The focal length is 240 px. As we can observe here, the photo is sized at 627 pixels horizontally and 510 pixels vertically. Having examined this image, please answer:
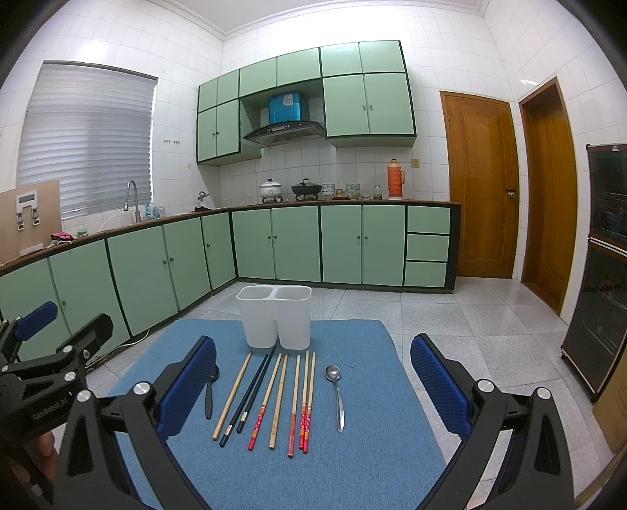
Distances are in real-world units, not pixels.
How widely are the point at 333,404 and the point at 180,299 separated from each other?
1715 mm

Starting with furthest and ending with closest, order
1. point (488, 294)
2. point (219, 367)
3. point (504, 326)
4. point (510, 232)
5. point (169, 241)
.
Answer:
1. point (510, 232)
2. point (488, 294)
3. point (169, 241)
4. point (504, 326)
5. point (219, 367)

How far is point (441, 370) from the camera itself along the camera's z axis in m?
0.08

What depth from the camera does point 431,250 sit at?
1.79 meters

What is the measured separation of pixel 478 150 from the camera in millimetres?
1836

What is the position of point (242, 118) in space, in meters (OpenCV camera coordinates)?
(-0.747, -1.568, 2.122)

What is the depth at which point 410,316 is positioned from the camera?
1.56m

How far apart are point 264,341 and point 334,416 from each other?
0.761 ft

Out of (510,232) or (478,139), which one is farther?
(510,232)

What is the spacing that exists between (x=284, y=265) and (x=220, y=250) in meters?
0.63

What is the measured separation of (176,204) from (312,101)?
6.067 ft

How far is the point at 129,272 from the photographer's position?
1233mm

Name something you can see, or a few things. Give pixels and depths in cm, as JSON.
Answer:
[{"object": "metal spoon", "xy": [337, 396], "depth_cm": 34.7}, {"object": "white two-compartment holder", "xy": [274, 318], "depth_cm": 47.3}, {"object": "blue mat", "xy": [353, 463], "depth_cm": 22.5}]

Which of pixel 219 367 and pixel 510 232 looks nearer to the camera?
pixel 219 367

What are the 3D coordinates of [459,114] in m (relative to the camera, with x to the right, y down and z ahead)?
(1.512, -1.578, 1.782)

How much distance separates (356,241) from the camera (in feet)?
6.48

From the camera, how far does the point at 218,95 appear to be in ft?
6.68

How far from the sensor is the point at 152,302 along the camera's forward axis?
1.41 meters
